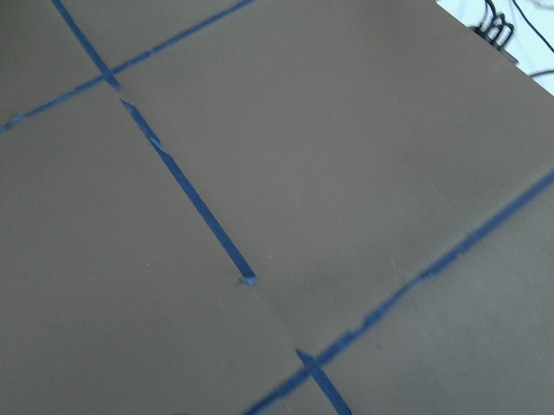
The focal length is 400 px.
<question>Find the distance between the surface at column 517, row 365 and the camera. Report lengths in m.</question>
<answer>0.341 meters</answer>
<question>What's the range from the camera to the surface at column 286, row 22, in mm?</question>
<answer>511 millimeters</answer>
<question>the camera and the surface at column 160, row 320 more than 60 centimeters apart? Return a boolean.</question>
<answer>false</answer>
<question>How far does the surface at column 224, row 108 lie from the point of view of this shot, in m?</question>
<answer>0.456 meters</answer>
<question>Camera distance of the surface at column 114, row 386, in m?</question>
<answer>0.336 meters</answer>
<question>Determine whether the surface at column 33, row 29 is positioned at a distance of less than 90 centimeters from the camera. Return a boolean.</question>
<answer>true</answer>
